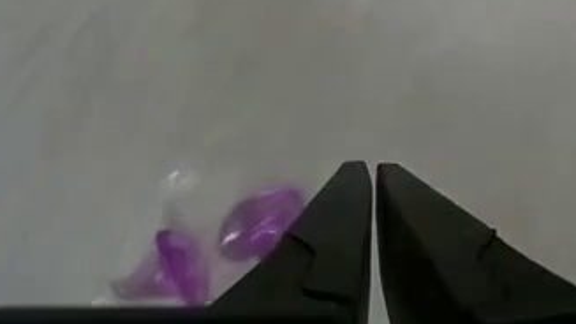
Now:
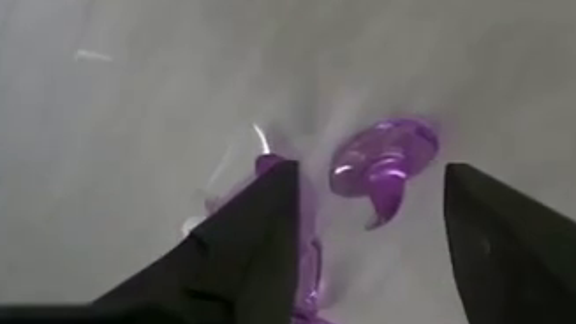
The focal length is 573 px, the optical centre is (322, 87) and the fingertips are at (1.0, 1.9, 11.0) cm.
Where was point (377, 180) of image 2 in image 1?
[257, 239]
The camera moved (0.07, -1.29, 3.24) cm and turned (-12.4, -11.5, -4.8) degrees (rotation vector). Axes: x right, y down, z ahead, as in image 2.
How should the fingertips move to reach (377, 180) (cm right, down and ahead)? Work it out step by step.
In image 1: (257, 239)
Lens distortion: small
With the camera's turn undone = (257, 239) rotated by (12.4, 11.5, 4.8) degrees = (366, 110)
Parallax in y = 110 − 180 = -70 px
Pixels from centre = 110 − 87 = 23 px
Depth = (focal length × move down − pixels from centre × move ahead) / parallax = (573 × (-1.29) − 23 × 3.24) / (-70) = (-739.17 − 74.52) / (-70) = -813.69 / (-70) = 11.6 cm
Right of the camera = (x − centre x) × depth / focal length = (377 − 322) × 11.6 / 573 = 1.1 cm
Down from the camera = (y − centre y) × depth / focal length = (180 − 87) × 11.6 / 573 = 1.9 cm
From the fingertips = (right, down, depth) − fingertips = (1.1, 1.9, 11.6) − (1.0, 1.9, 11.0) = (0.1, 0.0, 0.6) cm
Between the fingers? maybe
